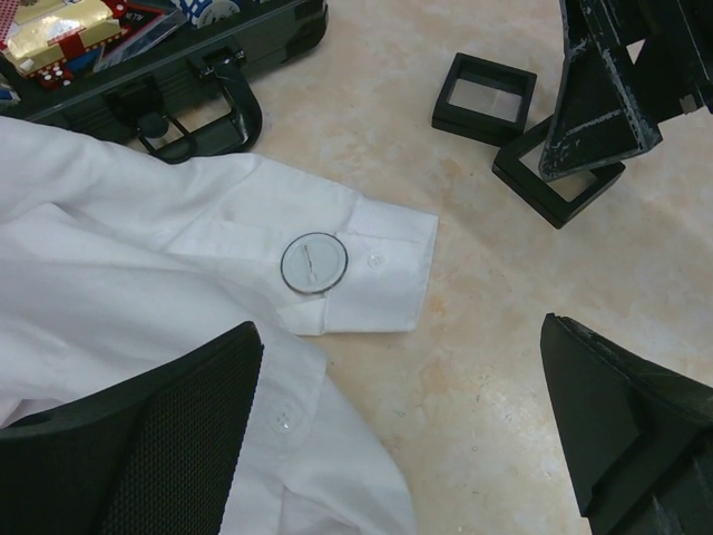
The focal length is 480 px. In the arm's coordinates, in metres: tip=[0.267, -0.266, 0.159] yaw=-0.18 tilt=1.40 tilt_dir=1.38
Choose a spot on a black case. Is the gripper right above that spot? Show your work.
Black case: pixel (121, 105)
Where the gripper would land: (392, 429)
Gap right in the image ≈ -0.183 m
Gap up in the image ≈ 0.192 m
Image right, in the arm's axes = (cos(yaw), sin(yaw)) = (cos(-0.18), sin(-0.18)) = (0.984, -0.179)
Image up, in the arm's axes = (-sin(yaw), cos(yaw)) = (0.179, 0.984)
Move = gap right × image right + gap up × image up = -0.183 × (0.984, -0.179) + 0.192 × (0.179, 0.984) = (-0.146, 0.222) m
New position = tip + move = (0.267, -0.266) + (-0.146, 0.222) = (0.121, -0.044) m
Distance to move = √((-0.146)² + 0.222²) = 0.266 m
Lined up (within 0.02 m)? 0.266 ≥ 0.02, so no
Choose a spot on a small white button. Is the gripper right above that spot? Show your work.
Small white button: pixel (314, 259)
Where the gripper would land: (392, 429)
Gap right in the image ≈ -0.052 m
Gap up in the image ≈ 0.102 m
Image right, in the arm's axes = (cos(yaw), sin(yaw)) = (cos(-0.18), sin(-0.18)) = (0.984, -0.179)
Image up, in the arm's axes = (-sin(yaw), cos(yaw)) = (0.179, 0.984)
Move = gap right × image right + gap up × image up = -0.052 × (0.984, -0.179) + 0.102 × (0.179, 0.984) = (-0.033, 0.110) m
New position = tip + move = (0.267, -0.266) + (-0.033, 0.110) = (0.234, -0.156) m
Distance to move = √((-0.033)² + 0.110²) = 0.115 m
Lined up (within 0.02 m)? 0.115 ≥ 0.02, so no
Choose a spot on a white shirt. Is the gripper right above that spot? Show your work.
White shirt: pixel (105, 251)
Where the gripper would land: (392, 429)
Gap right in the image ≈ -0.167 m
Gap up in the image ≈ 0.086 m
Image right, in the arm's axes = (cos(yaw), sin(yaw)) = (cos(-0.18), sin(-0.18)) = (0.984, -0.179)
Image up, in the arm's axes = (-sin(yaw), cos(yaw)) = (0.179, 0.984)
Move = gap right × image right + gap up × image up = -0.167 × (0.984, -0.179) + 0.086 × (0.179, 0.984) = (-0.149, 0.115) m
New position = tip + move = (0.267, -0.266) + (-0.149, 0.115) = (0.118, -0.151) m
Distance to move = √((-0.149)² + 0.115²) = 0.188 m
Lined up (within 0.02 m)? 0.188 ≥ 0.02, so no
